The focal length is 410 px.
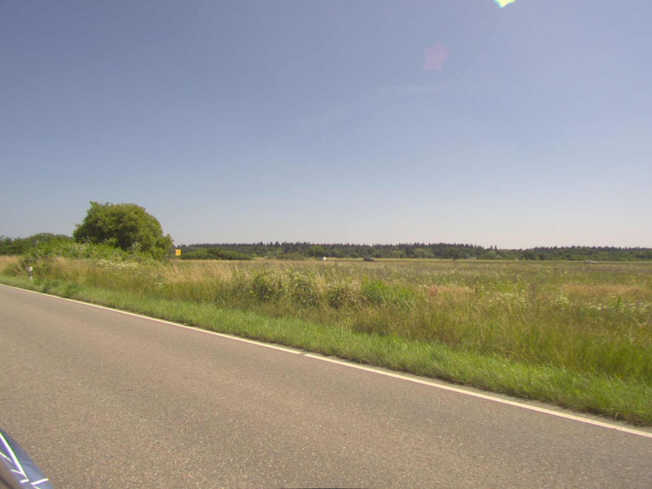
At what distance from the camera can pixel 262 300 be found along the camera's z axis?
1143 centimetres

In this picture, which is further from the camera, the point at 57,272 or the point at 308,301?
the point at 57,272

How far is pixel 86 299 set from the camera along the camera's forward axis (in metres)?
13.4

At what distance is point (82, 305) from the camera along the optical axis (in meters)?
12.9

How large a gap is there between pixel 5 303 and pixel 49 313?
3.27 meters

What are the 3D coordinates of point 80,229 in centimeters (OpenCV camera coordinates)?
(-2068, -122, 3450)

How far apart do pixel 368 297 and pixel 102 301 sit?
8504mm

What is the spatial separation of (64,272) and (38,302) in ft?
21.2

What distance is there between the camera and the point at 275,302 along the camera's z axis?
10.6 meters

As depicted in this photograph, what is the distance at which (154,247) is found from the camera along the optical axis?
35.1 m

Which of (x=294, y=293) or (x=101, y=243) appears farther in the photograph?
(x=101, y=243)

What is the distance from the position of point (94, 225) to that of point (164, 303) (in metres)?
26.0

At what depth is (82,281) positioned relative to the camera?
19153 millimetres

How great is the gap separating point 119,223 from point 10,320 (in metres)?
27.5

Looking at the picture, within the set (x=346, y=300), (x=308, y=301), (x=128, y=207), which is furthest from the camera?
(x=128, y=207)

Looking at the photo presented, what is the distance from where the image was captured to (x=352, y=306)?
10.3 meters

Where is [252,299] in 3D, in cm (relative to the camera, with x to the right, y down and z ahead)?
(-216, 159, 1206)

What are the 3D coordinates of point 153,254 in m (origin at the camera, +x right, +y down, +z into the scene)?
(-14.32, 0.82, 33.90)

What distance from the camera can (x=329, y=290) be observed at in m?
11.1

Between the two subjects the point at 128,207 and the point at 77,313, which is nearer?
the point at 77,313

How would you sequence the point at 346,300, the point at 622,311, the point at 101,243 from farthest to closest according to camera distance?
the point at 101,243 → the point at 622,311 → the point at 346,300

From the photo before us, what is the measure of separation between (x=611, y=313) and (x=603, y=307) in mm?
2389

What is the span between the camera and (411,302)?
33.1 ft
